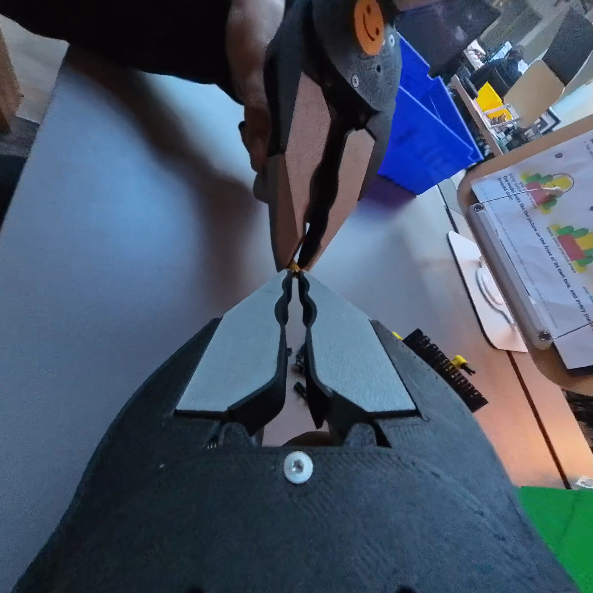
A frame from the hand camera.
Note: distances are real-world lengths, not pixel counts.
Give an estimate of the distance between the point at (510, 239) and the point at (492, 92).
They're about 2.416 m apart.
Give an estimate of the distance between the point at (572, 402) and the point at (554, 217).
They're about 1.819 m apart.
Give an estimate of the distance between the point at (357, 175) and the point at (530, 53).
They're about 7.881 m apart.
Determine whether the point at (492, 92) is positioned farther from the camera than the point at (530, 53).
no
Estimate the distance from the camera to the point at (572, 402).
1.436 m.
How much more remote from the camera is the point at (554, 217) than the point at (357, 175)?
I'd say 0.170 m.
